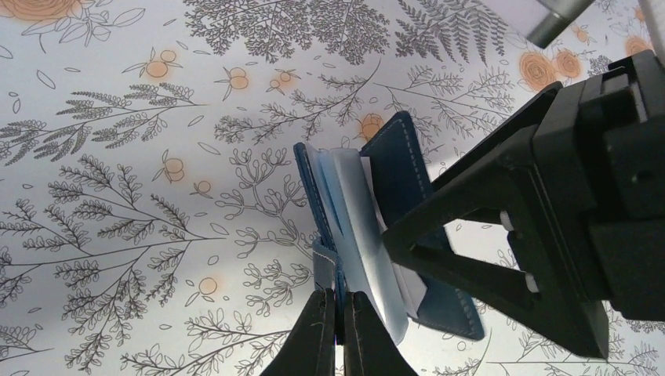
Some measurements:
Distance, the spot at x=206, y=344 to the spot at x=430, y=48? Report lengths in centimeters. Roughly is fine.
approx. 25 cm
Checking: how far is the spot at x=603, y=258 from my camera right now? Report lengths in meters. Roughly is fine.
approx. 0.08 m
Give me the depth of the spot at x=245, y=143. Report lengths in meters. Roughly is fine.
approx. 0.21 m
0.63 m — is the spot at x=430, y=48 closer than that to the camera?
yes
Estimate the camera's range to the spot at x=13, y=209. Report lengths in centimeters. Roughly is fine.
approx. 17 cm
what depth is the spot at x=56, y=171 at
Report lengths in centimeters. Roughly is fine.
approx. 17 cm
